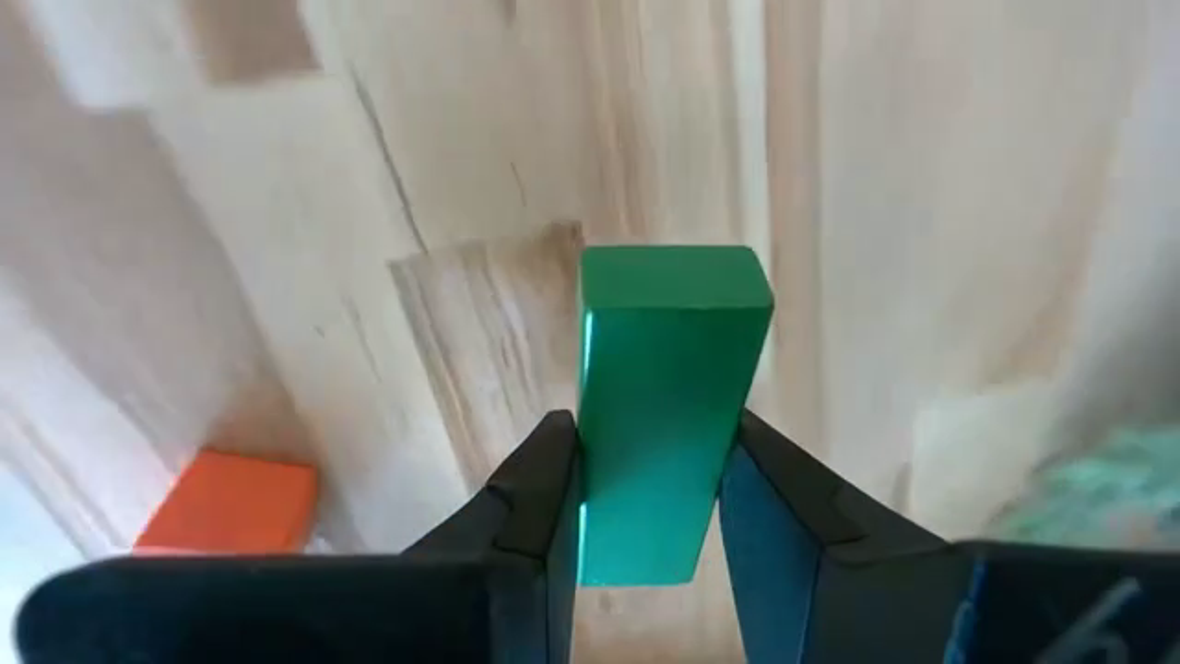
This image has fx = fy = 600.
1. If a robot mixed up left and right and fetched what it thought was the left one of the wood block at x=240, y=504 and the green block at x=677, y=301 in this image, which would it bring, the green block at x=677, y=301 or the wood block at x=240, y=504?
The green block.
2. If the two objects were slid sideways until they lined up along the camera's line of sight, which would block the other from view, the green block at x=677, y=301 or the wood block at x=240, y=504?
The green block.
3. Imagine walking toward the camera from a point far beyond both objects along its line of sight. Which would you reach first, the wood block at x=240, y=504 or the green block at x=677, y=301?
The wood block.
4. Which horizontal direction in the image must a gripper holding the wood block at x=240, y=504 go to deliver it to the green block at x=677, y=301, left or right?
Right.
